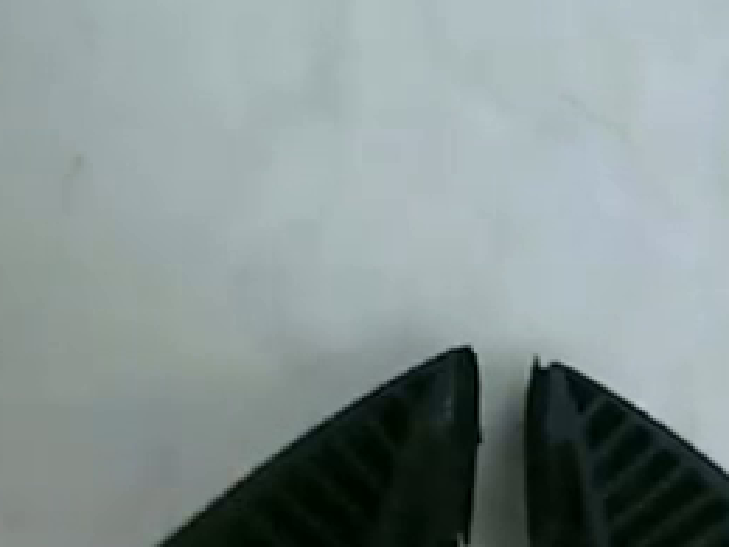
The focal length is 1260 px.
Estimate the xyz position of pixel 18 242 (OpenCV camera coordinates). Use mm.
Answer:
(-33, -3, 132)

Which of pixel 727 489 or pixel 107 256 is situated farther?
pixel 107 256

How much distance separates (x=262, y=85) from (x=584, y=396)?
44 millimetres

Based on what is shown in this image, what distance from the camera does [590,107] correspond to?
0.121m

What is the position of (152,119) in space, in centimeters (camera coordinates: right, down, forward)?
(-2.1, -1.5, 13.0)

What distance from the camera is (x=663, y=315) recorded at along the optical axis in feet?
0.388

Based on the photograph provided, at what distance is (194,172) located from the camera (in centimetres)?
12.9

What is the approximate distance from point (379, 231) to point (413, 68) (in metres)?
0.016

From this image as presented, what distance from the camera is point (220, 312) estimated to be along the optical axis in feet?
0.418

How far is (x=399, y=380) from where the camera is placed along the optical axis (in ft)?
0.388

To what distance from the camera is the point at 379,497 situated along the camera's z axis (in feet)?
0.341

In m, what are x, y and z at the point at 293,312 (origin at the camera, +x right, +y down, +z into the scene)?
(-0.007, 0.004, 0.126)

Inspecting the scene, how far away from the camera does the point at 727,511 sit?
9.8 cm

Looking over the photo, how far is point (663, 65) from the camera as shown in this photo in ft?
0.392

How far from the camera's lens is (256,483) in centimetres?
10.5

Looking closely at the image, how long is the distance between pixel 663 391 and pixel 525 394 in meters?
0.013

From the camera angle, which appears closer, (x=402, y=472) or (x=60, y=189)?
(x=402, y=472)

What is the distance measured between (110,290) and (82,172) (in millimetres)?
12
